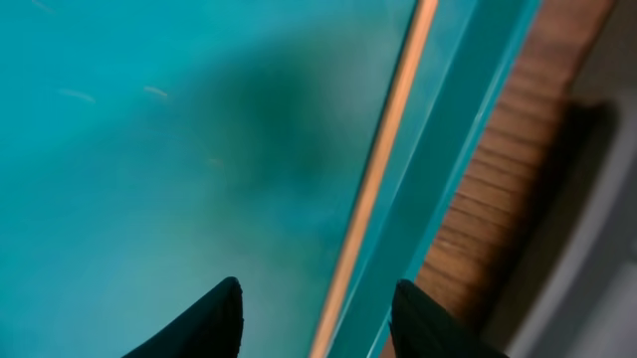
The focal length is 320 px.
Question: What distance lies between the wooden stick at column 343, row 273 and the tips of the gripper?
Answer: 5.0 cm

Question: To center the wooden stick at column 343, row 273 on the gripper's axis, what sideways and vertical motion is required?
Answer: right: 1.2 cm, then down: 2.7 cm

